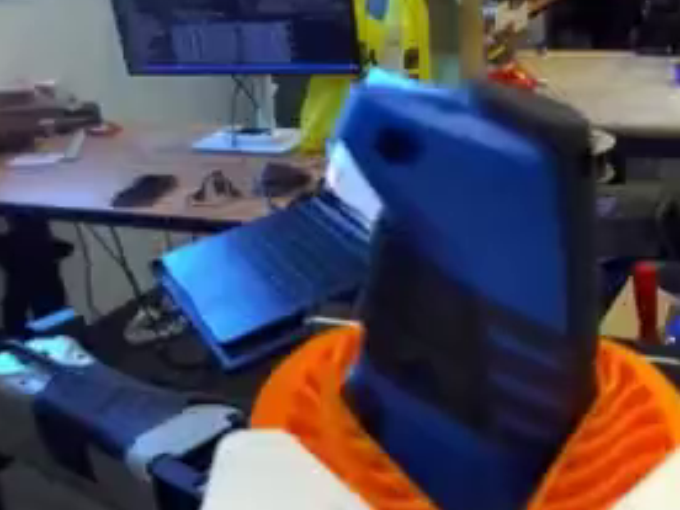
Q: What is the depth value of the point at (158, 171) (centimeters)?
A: 199.6
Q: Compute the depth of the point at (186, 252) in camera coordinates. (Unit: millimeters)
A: 1261
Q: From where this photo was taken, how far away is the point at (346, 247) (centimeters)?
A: 119.1
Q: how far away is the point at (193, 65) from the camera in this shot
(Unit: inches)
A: 83.6
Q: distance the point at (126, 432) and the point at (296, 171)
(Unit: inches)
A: 57.4
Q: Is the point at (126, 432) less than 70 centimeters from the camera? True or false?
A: true
